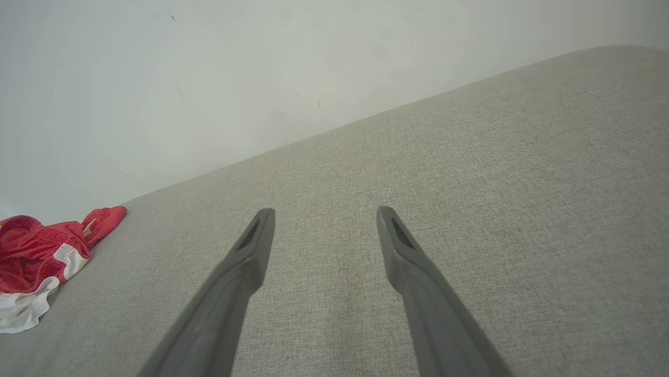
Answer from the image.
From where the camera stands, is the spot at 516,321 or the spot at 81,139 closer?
spot at 516,321
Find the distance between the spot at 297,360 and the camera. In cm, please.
16.2
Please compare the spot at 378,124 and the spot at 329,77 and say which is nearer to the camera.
spot at 378,124
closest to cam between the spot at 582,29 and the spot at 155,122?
spot at 582,29
